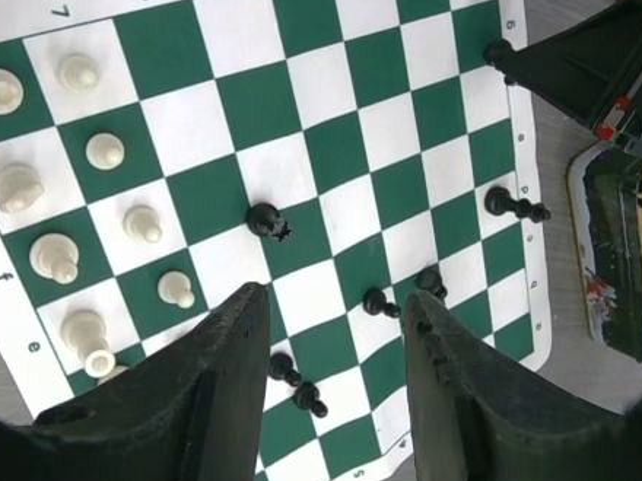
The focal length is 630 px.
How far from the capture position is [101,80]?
0.274 m

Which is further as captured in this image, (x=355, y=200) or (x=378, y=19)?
(x=355, y=200)

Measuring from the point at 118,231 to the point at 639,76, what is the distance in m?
0.244

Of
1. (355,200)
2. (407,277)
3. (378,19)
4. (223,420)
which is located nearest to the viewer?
(223,420)

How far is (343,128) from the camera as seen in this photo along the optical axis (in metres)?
0.340

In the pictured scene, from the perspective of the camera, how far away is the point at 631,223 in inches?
16.30

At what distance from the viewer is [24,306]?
28.3 cm

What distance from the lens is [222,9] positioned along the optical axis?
0.291 meters

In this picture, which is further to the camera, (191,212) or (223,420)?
(191,212)

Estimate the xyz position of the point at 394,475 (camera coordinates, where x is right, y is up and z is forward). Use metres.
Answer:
(0.051, -0.161, 0.433)

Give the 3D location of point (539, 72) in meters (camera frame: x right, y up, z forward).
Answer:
(0.116, 0.089, 0.326)

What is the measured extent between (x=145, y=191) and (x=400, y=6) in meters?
0.168

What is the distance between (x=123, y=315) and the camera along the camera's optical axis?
30.7cm

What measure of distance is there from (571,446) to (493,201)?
37.3 cm

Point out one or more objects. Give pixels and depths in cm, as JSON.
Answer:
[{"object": "gold tin", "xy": [617, 295], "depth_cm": 45.6}, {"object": "board", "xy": [310, 10], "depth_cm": 31.3}]

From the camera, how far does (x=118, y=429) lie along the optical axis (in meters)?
0.068

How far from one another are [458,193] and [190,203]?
173 millimetres

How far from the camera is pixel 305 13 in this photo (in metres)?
0.312
